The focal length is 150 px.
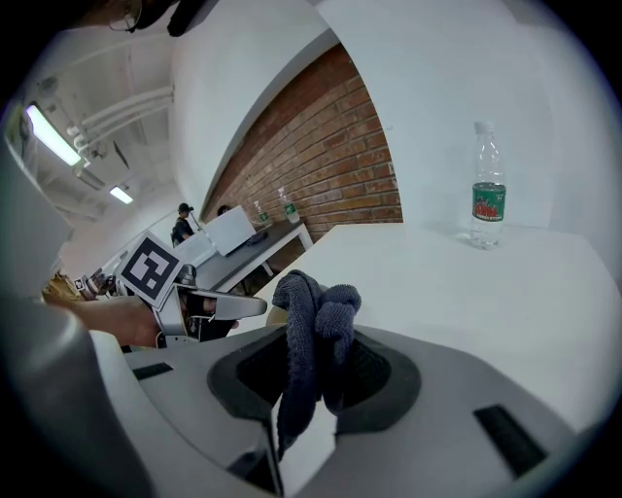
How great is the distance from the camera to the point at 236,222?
92.3 centimetres

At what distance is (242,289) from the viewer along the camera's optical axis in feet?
6.21

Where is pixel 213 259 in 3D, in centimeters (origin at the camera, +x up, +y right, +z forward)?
(-7.4, -78.2, 100.3)

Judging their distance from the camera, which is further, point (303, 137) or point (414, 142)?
point (303, 137)

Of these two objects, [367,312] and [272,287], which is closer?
[367,312]

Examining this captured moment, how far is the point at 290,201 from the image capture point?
0.85 metres

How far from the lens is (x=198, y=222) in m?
3.35

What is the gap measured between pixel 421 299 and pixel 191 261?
4.746 feet

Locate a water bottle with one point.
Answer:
[488, 199]

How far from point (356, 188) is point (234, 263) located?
2.303 ft

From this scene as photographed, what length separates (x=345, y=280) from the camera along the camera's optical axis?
29.0 cm

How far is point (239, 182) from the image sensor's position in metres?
1.19

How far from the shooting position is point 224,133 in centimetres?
71.0

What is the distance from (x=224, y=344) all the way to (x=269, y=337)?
0.03 metres

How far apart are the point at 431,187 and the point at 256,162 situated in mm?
1036

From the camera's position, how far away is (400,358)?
5.2 centimetres

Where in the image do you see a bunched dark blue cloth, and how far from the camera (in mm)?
(313, 297), 98 mm

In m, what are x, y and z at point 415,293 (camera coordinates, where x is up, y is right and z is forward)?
(-0.068, 0.158, 0.199)

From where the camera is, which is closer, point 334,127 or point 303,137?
point 334,127
